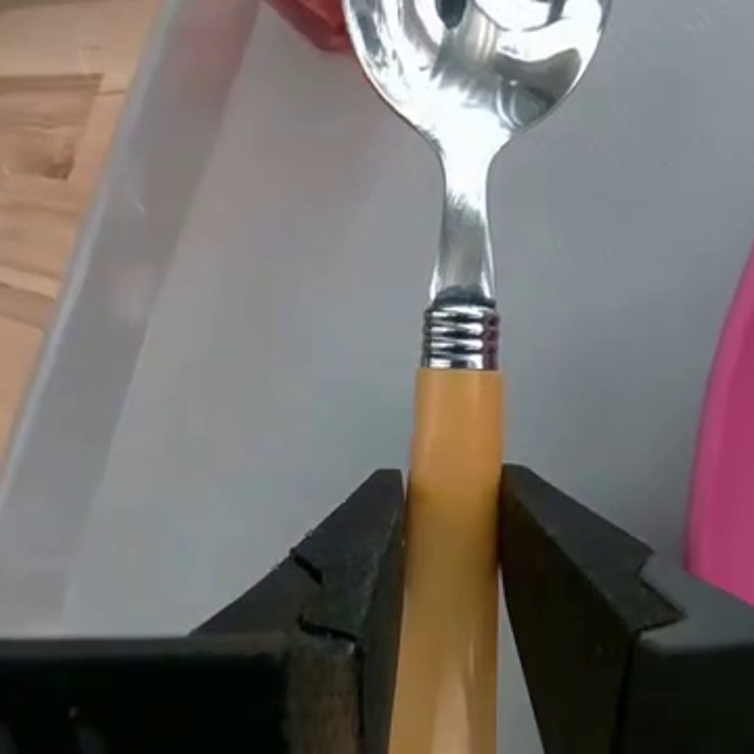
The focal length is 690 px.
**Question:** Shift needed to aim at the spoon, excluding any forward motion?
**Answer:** 0.2 cm to the right, 6.4 cm up

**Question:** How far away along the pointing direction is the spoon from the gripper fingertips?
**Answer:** approx. 1.9 cm

